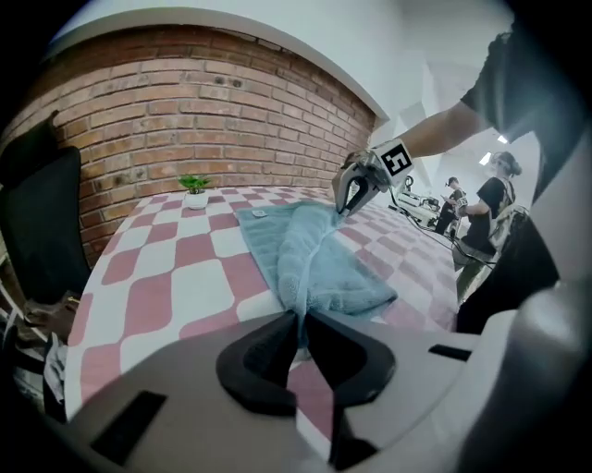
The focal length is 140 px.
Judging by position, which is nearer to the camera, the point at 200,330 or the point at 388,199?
the point at 200,330

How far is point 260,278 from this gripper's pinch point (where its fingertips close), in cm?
9.4

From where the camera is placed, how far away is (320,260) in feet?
0.73

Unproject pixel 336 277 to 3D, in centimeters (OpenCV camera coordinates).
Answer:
(5.4, 5.5, 19.1)

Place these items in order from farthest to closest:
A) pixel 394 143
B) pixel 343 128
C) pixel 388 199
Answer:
pixel 388 199, pixel 343 128, pixel 394 143

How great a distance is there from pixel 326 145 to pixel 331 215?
699 mm

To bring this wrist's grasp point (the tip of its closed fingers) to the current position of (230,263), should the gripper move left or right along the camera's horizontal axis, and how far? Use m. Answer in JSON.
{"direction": "left", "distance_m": 0.110}

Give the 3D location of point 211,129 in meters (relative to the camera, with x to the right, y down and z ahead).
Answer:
(-0.340, -0.429, 0.406)

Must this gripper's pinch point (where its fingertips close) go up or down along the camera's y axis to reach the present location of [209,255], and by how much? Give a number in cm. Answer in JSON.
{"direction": "up", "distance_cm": 2.8}

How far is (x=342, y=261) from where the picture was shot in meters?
0.23

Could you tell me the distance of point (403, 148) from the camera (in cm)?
20.5

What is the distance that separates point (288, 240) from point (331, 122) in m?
0.89

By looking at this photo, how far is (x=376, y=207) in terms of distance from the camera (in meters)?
0.74

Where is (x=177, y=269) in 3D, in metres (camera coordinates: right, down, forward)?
(-0.175, 0.043, 0.161)

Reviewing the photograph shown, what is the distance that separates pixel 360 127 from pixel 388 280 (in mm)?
1151

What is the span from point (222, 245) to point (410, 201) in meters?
1.95

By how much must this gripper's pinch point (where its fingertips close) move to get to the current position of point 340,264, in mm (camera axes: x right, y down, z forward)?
(60, -12, 109)

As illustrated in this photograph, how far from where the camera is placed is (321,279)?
0.18 m

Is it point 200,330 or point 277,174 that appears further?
point 277,174

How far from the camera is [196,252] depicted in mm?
198

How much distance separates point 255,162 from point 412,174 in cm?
289.4

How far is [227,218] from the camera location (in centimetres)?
31.5

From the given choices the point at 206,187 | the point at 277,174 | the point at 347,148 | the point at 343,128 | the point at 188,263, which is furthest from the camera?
the point at 347,148

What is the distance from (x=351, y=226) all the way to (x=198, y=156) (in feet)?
2.04

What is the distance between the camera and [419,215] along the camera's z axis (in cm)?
119.8

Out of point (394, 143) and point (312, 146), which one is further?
point (312, 146)

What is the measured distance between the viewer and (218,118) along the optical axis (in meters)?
0.40
